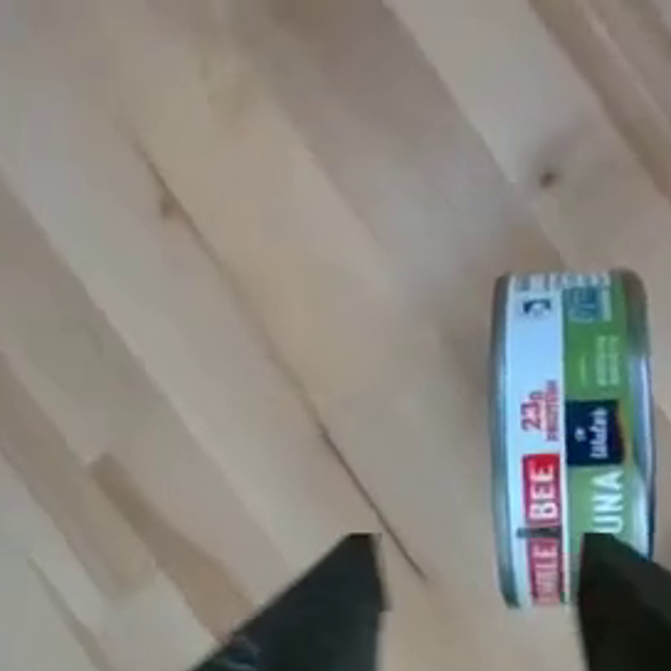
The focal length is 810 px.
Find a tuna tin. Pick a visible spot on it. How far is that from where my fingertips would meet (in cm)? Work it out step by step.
Where the fingertips would meet: at (492, 576), depth: about 10.9 cm
Tuna tin: at (573, 432), depth: about 17.0 cm
Ahead = object depth - fingertip depth = 17.0 - 10.9 = 6.1 cm
Right of the fingertips: about 2.3 cm
Down from the fingertips: about -2.0 cm
Distance = sqrt(ahead^2 + right^2 + down^2) = sqrt(6.1^2 + 2.3^2 + (-2.0)^2) = 6.8 cm
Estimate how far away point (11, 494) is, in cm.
30.0
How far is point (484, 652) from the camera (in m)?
0.28
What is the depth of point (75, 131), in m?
0.26
